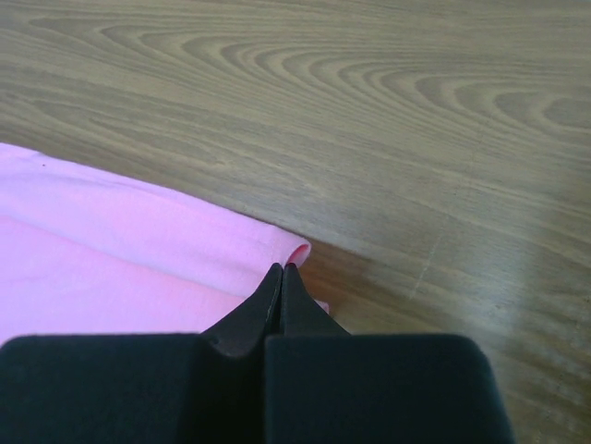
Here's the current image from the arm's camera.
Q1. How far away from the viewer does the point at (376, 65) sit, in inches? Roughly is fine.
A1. Approx. 9 in

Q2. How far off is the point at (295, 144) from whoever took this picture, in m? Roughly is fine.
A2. Approx. 0.23 m

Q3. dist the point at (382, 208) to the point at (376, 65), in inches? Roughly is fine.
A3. Approx. 3 in

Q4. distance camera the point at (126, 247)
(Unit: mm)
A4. Approx. 252 mm

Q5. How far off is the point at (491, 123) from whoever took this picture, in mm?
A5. Approx. 190 mm

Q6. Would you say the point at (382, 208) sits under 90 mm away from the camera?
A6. No

